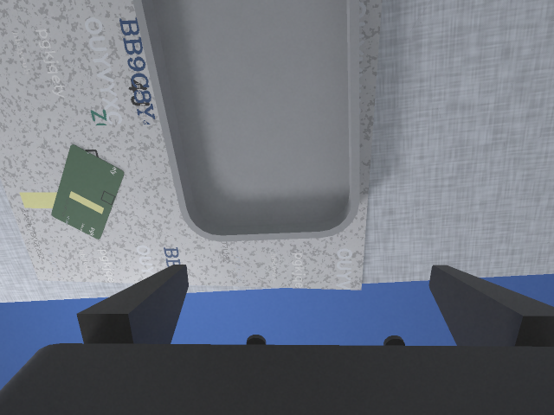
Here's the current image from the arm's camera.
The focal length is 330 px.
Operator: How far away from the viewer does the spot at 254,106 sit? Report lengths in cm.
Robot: Approximately 27.6cm
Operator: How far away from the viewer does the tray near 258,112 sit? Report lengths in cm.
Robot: Approximately 27.7cm
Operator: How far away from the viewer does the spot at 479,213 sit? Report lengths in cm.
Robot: Approximately 29.6cm
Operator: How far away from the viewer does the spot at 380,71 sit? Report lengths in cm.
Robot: Approximately 26.0cm
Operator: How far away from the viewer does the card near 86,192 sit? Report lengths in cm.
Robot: Approximately 32.6cm
